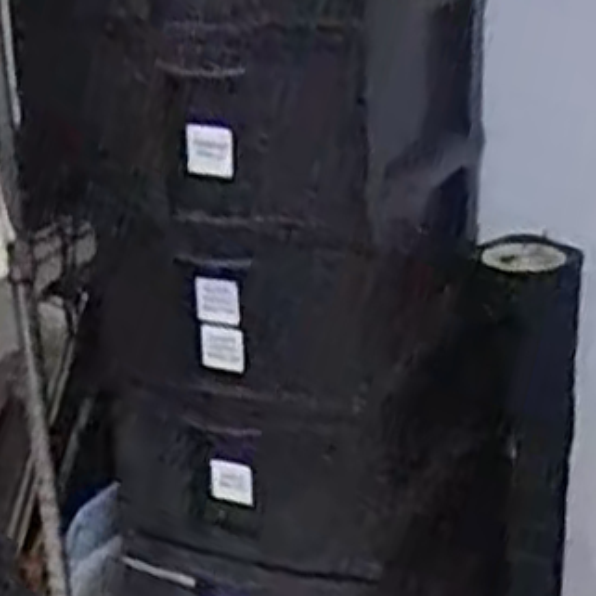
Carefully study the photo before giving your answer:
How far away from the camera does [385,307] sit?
4.656ft

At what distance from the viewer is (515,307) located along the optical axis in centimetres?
140.0

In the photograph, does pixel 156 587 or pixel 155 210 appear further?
pixel 156 587

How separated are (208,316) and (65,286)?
0.168 metres

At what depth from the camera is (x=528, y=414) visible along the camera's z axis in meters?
1.406

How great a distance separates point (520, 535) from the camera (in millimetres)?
1429

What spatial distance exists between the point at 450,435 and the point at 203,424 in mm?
274

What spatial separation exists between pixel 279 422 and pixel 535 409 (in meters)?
0.275

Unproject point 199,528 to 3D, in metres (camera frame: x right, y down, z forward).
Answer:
(-0.115, 0.270, 1.521)

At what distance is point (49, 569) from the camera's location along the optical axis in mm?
1627

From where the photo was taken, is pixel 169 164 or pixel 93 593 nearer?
pixel 169 164

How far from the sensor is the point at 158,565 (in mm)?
1558

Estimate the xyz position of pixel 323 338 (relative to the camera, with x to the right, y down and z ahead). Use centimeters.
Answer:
(2.8, 4.5, 142.2)

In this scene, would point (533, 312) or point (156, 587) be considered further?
point (156, 587)

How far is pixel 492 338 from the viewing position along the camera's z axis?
1406mm

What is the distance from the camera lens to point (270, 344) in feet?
4.574

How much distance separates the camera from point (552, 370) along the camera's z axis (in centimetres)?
138.3

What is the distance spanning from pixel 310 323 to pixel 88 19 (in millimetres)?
387

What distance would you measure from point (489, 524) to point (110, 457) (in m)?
0.444

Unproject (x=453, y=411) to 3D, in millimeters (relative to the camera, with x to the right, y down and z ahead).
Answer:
(170, 124, 1430)

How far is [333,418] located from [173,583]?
31.0 centimetres
